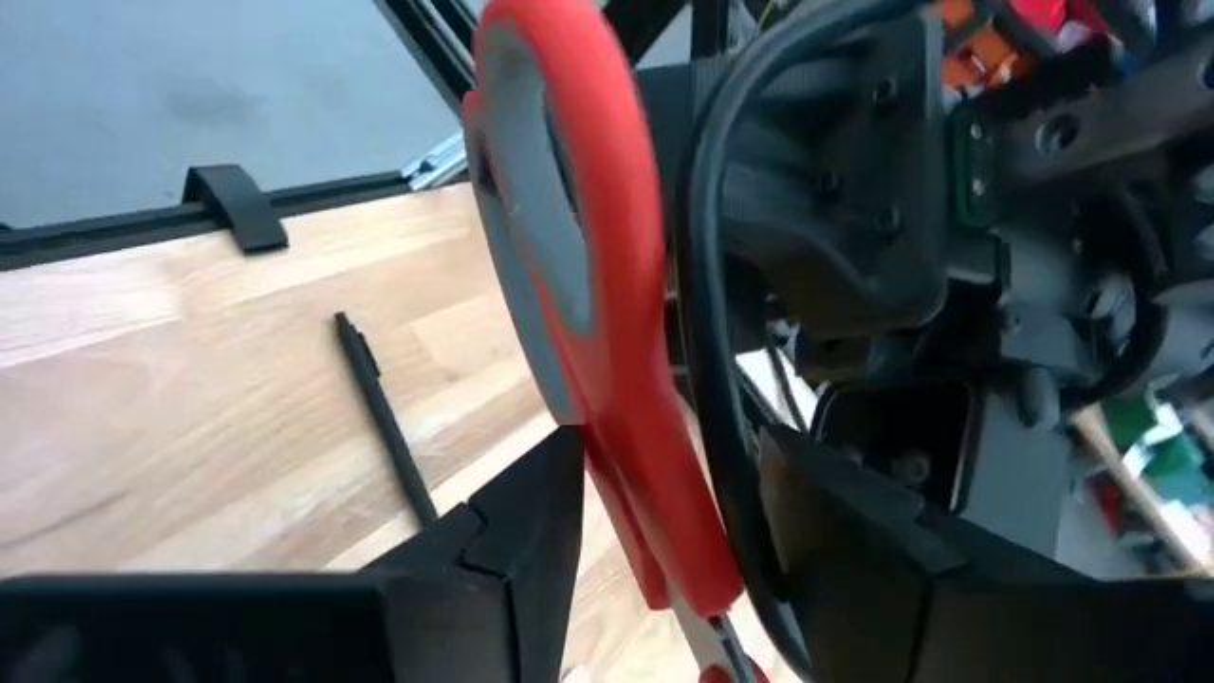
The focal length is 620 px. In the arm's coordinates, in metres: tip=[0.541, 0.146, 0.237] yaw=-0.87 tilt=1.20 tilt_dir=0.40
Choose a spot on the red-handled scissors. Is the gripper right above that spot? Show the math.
Red-handled scissors: pixel (604, 389)
Spot straight below the gripper: below the picture
Offset right in the picture ≈ -0.021 m
Offset up in the picture ≈ -0.002 m
Picture right, in the arm's axes = (cos(yaw), sin(yaw)) = (cos(-0.87), sin(-0.87)) = (0.645, -0.764)
Picture up, in the arm's axes = (-sin(yaw), cos(yaw)) = (0.764, 0.645)
Move = offset right * picture right + offset up * picture up = -0.021 * (0.645, -0.764) + (-0.002) * (0.764, 0.645) = (-0.015, 0.015) m
Goal = tip + move = (0.541, 0.146) + (-0.015, 0.015) = (0.526, 0.161) m
Length of the move = sqrt((-0.015)^2 + 0.015^2) = 0.021 m
Lined up (within 0.02 m)? 0.021 >= 0.02, so no
